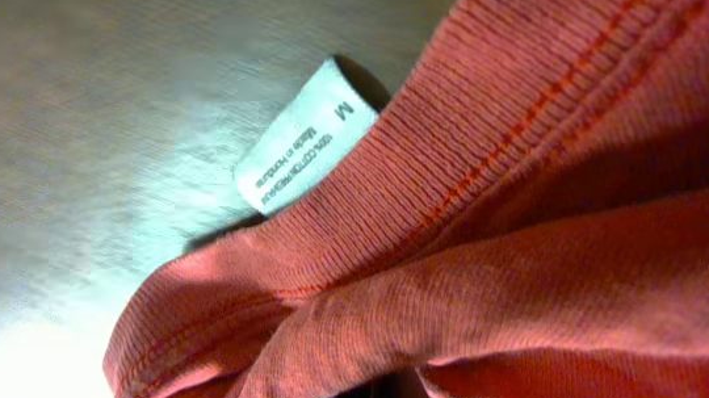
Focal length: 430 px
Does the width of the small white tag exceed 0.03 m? No.
